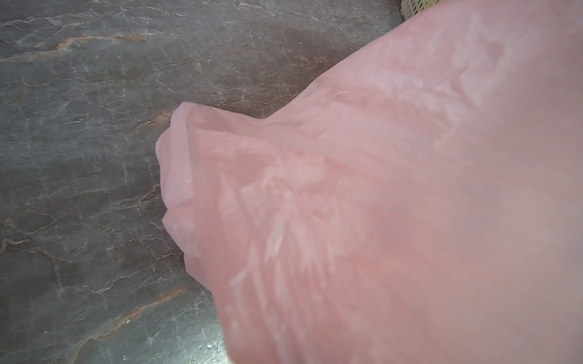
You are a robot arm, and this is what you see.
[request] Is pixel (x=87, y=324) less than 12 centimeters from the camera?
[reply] No
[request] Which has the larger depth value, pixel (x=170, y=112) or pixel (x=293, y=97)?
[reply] That's pixel (x=293, y=97).
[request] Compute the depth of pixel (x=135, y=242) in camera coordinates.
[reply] Estimated at 19.0 centimeters.
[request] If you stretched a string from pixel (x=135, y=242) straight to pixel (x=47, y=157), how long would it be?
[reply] Straight line: 10.5 centimeters.
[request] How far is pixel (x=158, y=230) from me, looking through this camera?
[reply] Roughly 19.9 centimeters from the viewpoint.
